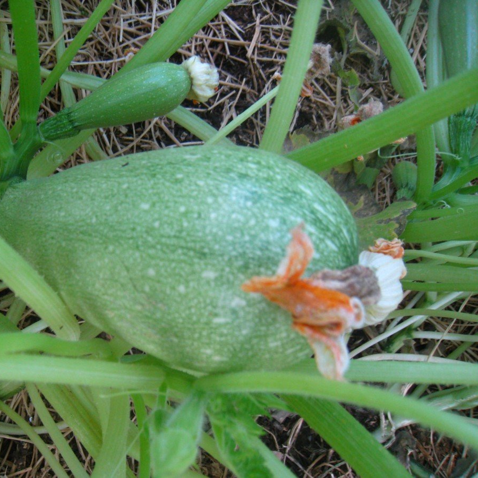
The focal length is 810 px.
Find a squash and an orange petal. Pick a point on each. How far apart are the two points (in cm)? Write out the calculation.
Squash: pixel (179, 248), depth ≈ 44.1 cm
Orange petal: pixel (312, 305), depth ≈ 40.3 cm
Gap in the image plane ≈ 7.1 cm
Depth gap = 44.1 - 40.3 = 3.8 cm
Straight-line distance = √(gap in the image plane² + depth gap²) = √(7.1² + 3.8²) = 8.1 cm
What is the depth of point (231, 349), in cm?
44.4
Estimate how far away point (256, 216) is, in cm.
43.9
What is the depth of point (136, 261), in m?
0.449
